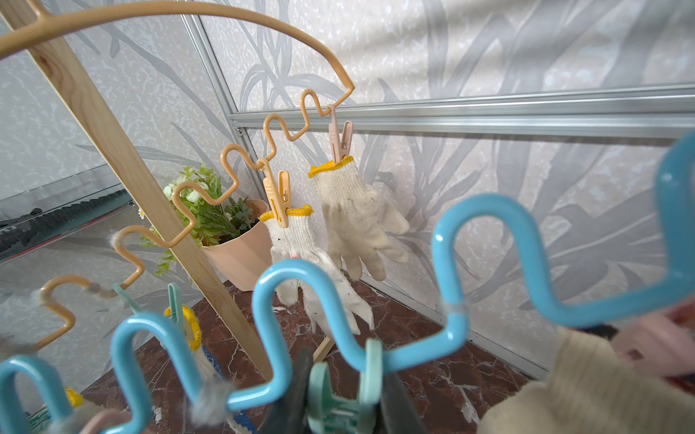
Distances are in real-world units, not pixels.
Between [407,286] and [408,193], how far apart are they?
234 millimetres

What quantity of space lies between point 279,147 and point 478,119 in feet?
1.616

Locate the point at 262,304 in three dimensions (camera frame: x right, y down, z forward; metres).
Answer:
(-0.023, 0.025, 0.074)

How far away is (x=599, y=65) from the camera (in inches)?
8.31

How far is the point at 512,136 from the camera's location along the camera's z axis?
0.281 m

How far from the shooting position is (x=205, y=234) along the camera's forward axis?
56.6cm

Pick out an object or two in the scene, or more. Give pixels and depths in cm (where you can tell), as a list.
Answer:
- green clip (371, 383): 7.2 cm
- orange hanger (286, 127)
- blue hanger (451, 263)

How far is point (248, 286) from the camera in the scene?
26.54 inches

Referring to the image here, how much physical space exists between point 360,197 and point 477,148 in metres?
0.161

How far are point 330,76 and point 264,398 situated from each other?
44.0 cm

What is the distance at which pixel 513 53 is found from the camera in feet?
0.804

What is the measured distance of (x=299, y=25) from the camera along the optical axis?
1.335 feet

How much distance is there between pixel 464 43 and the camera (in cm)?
26.8

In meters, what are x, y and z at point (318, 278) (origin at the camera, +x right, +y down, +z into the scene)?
(-0.006, 0.017, 0.073)

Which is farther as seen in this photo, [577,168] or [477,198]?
[577,168]

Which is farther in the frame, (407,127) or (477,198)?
(407,127)

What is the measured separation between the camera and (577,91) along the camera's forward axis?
22.4 cm

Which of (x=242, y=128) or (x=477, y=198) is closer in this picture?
(x=477, y=198)
